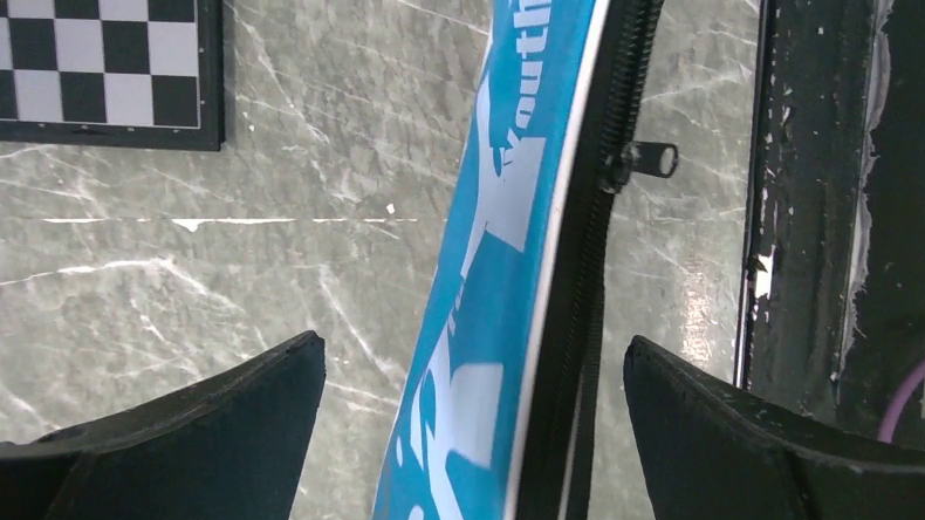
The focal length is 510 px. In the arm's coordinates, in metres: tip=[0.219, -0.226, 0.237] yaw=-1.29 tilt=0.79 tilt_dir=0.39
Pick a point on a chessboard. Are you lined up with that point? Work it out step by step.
Chessboard: at (111, 81)
Spot straight below the gripper: (523, 276)
Error right in the image ≈ -0.297 m
Error up in the image ≈ 0.140 m
Image right, in the arm's axes = (cos(yaw), sin(yaw)) = (cos(-1.29), sin(-1.29)) = (0.277, -0.961)
Image up, in the arm's axes = (-sin(yaw), cos(yaw)) = (0.961, 0.277)
Move = error right × image right + error up × image up = -0.297 × (0.277, -0.961) + 0.140 × (0.961, 0.277) = (0.052, 0.324) m
Target = tip + move = (0.219, -0.226) + (0.052, 0.324) = (0.271, 0.098) m
Length of the move = √(0.052² + 0.324²) = 0.328 m
Lined up (within 0.02 m)? 0.328 ≥ 0.02, so no
